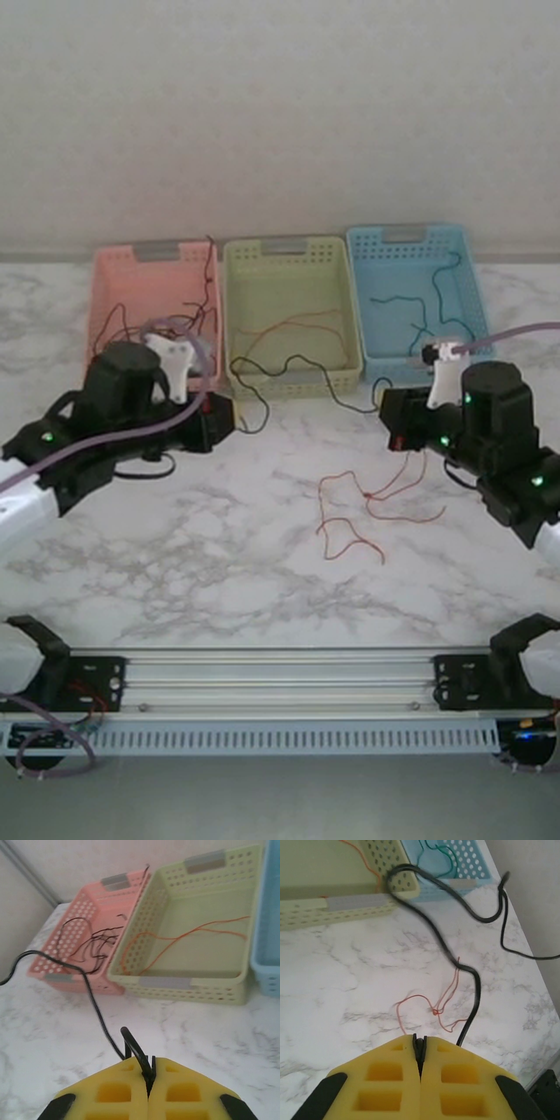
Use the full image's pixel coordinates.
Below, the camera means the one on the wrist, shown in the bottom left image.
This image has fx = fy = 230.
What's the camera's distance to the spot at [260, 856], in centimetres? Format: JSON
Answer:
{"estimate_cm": 36.6}
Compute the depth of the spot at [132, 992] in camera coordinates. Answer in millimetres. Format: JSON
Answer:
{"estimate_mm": 409}
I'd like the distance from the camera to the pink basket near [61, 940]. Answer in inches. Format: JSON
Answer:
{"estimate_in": 21.9}
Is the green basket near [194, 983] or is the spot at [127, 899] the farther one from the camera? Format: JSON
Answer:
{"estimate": "spot at [127, 899]"}
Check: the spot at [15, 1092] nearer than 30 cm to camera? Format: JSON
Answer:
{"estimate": false}
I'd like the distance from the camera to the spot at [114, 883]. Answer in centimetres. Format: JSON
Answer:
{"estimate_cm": 56.9}
